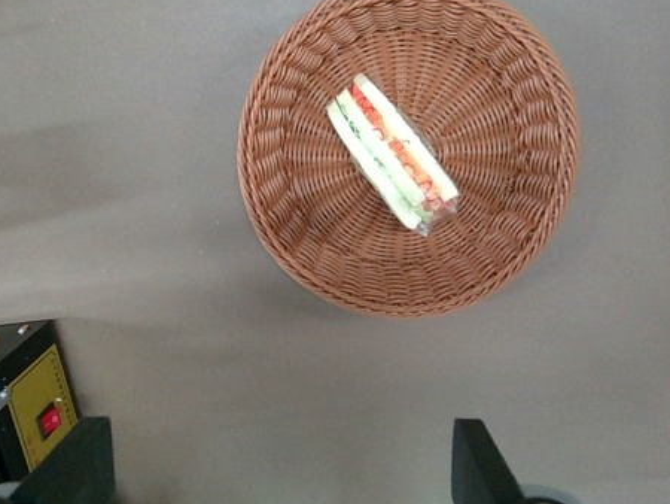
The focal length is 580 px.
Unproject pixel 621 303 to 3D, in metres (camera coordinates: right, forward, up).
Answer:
(0.292, 0.590, -0.052)

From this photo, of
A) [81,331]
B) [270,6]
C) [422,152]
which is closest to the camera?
[422,152]

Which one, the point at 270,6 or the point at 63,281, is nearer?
the point at 270,6

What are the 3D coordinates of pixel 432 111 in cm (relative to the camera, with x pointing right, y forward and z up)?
(8.7, 51.7, 12.7)

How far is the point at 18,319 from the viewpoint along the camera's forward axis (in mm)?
608

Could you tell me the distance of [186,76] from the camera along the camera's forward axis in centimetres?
53.5

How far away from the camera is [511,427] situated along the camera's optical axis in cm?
63.3

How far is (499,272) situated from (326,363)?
0.680 ft

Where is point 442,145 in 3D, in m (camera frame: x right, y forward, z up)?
(0.099, 0.528, 0.098)

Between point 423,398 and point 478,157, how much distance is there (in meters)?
0.265

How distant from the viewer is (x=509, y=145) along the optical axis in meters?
0.532

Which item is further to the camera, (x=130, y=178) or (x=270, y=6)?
(x=130, y=178)

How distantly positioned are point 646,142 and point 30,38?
0.586 metres

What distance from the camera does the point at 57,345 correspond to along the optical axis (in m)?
0.612

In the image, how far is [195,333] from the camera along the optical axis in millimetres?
609

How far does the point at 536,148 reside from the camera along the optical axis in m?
0.517

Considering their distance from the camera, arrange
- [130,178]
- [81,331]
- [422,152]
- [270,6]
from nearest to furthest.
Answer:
[422,152] → [270,6] → [130,178] → [81,331]

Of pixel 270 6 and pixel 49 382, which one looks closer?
pixel 270 6

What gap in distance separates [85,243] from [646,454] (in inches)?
25.31

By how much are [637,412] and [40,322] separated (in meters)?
0.639

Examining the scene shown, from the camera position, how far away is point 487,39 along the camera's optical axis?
19.29 inches

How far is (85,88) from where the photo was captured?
0.539 metres

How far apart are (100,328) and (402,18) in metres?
0.433
